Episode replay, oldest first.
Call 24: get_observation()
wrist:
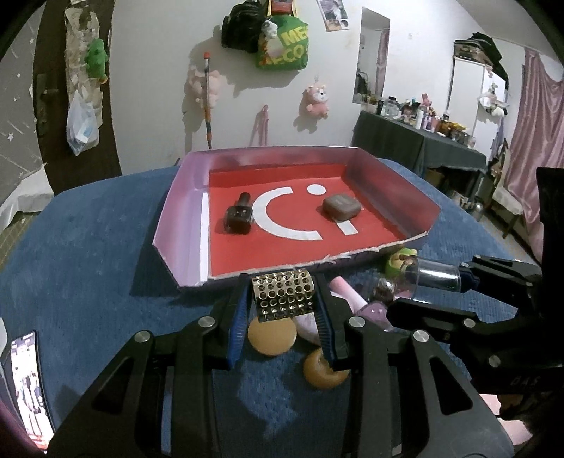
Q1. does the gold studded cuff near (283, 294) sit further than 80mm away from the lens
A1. Yes.

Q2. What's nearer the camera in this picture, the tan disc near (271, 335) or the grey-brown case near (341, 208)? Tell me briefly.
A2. The tan disc is nearer.

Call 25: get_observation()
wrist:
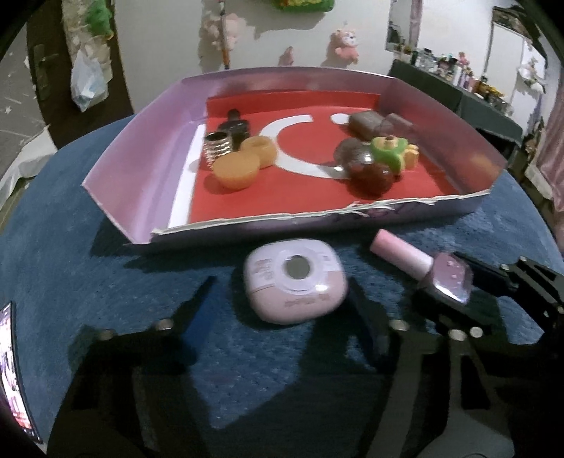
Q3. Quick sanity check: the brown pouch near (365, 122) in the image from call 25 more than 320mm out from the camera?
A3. No.

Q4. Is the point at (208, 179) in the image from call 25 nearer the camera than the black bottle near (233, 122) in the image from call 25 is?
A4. Yes.

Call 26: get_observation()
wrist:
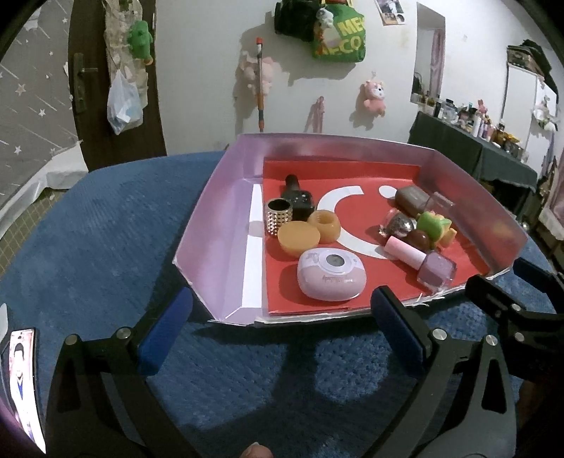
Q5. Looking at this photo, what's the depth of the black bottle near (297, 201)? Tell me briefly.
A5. The camera is 227mm from the black bottle near (297, 201).

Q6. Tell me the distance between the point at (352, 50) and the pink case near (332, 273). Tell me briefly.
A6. My estimate is 1322mm.

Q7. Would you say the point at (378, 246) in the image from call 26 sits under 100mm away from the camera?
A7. No.

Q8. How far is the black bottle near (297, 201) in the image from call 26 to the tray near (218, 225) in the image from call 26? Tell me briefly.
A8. It comes to 89mm.

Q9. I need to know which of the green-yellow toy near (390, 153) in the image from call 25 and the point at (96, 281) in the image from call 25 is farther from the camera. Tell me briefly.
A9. The green-yellow toy near (390, 153) in the image from call 25, it's more distant.

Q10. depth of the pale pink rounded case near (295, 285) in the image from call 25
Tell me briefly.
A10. 99mm.

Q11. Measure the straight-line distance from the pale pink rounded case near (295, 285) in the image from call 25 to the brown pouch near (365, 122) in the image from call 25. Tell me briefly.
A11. It's about 214mm.

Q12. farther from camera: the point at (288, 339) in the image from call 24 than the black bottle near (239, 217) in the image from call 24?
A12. No.

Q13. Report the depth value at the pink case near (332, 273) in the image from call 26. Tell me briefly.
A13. Around 142mm.

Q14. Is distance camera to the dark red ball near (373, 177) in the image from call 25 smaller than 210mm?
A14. Yes.

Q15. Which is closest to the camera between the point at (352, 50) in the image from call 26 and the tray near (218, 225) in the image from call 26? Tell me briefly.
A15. I'd say the tray near (218, 225) in the image from call 26.

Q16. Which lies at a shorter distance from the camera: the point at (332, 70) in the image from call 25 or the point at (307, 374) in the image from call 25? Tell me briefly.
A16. The point at (307, 374) in the image from call 25, I think.

